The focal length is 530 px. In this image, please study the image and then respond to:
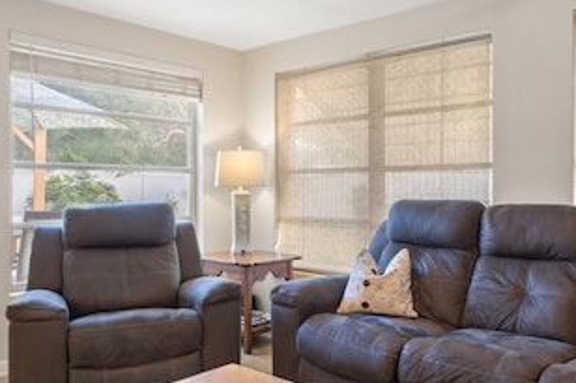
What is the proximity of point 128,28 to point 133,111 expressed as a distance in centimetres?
59

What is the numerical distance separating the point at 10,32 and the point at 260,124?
1883mm

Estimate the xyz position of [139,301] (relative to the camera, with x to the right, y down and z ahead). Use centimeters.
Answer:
(-84, 65, 321)

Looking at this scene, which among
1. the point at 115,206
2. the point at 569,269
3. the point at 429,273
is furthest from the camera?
the point at 115,206

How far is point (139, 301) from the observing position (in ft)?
10.5

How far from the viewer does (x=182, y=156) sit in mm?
4571

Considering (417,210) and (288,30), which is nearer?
(417,210)

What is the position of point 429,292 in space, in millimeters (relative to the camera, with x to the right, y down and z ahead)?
(770, 547, 2758)

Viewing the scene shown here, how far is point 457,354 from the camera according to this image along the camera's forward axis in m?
2.03

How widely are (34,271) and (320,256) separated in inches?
78.2

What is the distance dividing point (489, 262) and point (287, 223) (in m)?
2.15

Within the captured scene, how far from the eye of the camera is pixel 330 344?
248 cm

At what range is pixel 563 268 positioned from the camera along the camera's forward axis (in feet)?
7.80

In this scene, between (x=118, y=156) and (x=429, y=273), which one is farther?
(x=118, y=156)

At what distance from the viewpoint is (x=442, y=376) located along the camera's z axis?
203 centimetres

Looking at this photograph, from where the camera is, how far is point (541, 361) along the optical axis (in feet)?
6.17

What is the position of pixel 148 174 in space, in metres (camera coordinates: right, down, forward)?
(-1.05, -0.12, 4.37)

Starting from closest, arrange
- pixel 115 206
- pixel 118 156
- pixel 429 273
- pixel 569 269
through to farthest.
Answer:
pixel 569 269
pixel 429 273
pixel 115 206
pixel 118 156

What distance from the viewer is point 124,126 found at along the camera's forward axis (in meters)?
4.24

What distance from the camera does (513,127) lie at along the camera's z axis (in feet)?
9.98

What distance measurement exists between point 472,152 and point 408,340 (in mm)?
1534

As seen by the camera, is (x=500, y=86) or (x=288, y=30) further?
(x=288, y=30)

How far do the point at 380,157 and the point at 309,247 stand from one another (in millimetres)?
992
